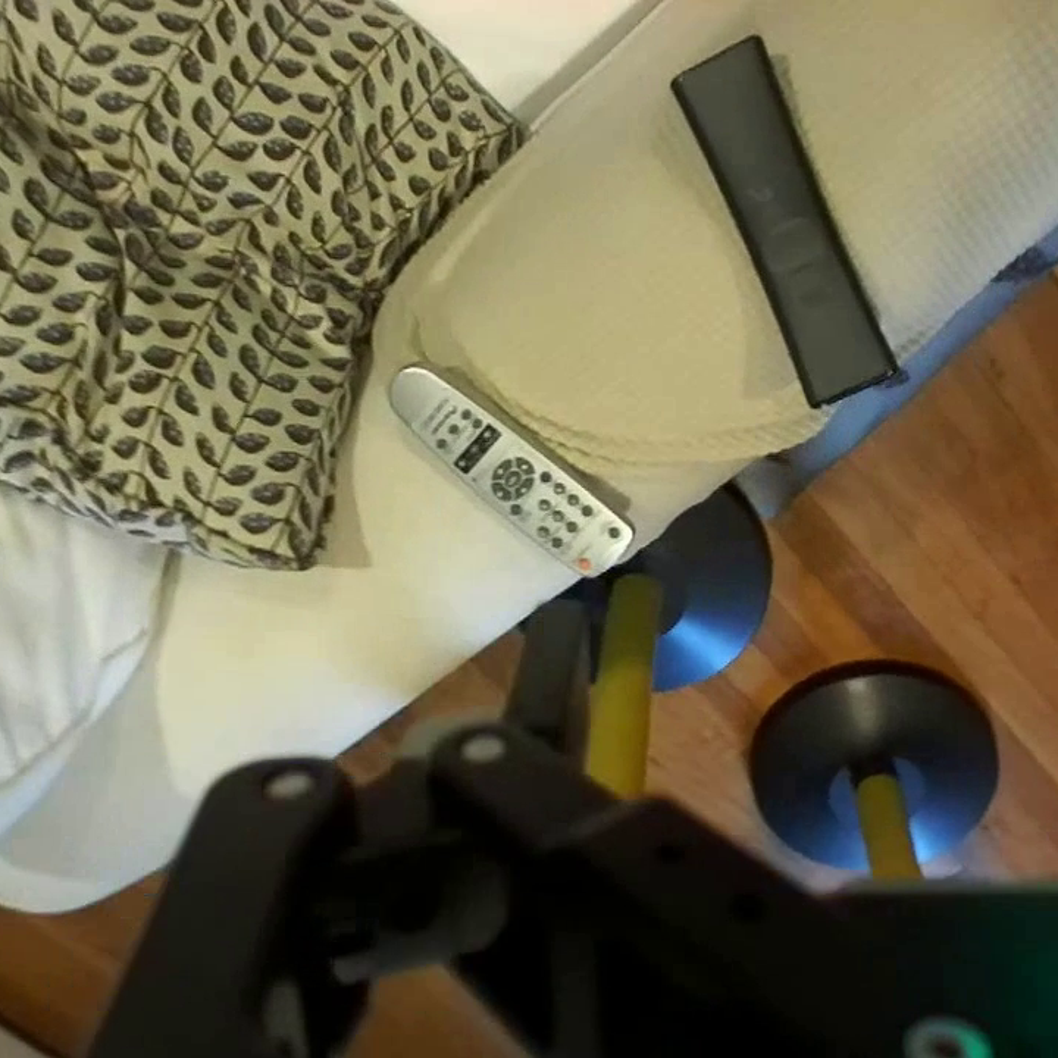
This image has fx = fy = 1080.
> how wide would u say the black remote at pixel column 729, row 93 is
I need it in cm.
roughly 4.6cm
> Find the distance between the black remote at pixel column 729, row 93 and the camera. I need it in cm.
roughly 55.5cm
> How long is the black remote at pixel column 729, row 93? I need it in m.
roughly 0.187m
